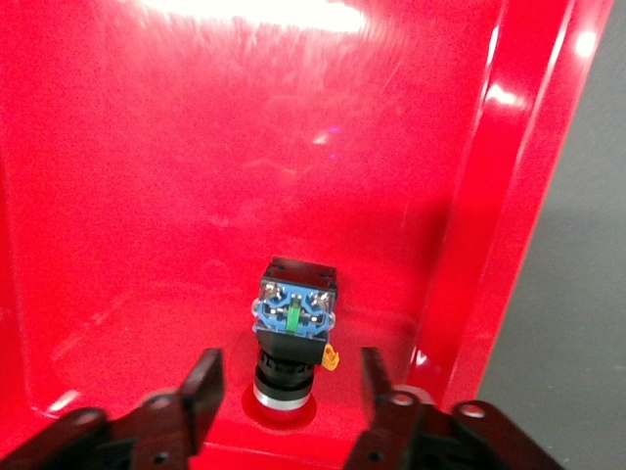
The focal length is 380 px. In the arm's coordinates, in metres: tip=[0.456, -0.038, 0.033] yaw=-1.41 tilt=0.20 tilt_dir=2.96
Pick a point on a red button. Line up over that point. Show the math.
Red button: at (293, 327)
Spot straight below the gripper: (292, 379)
Gap right in the picture: about 0.002 m
Gap up in the picture: about 0.026 m
Picture right, in the arm's axes = (cos(yaw), sin(yaw)) = (cos(-1.41), sin(-1.41)) = (0.160, -0.987)
Picture up, in the arm's axes = (-sin(yaw), cos(yaw)) = (0.987, 0.160)
Move = gap right * picture right + gap up * picture up = 0.002 * (0.160, -0.987) + 0.026 * (0.987, 0.160) = (0.026, 0.002) m
Target = tip + move = (0.456, -0.038) + (0.026, 0.002) = (0.482, -0.036) m
Distance to move = sqrt(0.026^2 + 0.002^2) = 0.026 m
Lined up before moving (within 0.02 m)? 0.026 >= 0.02, so no
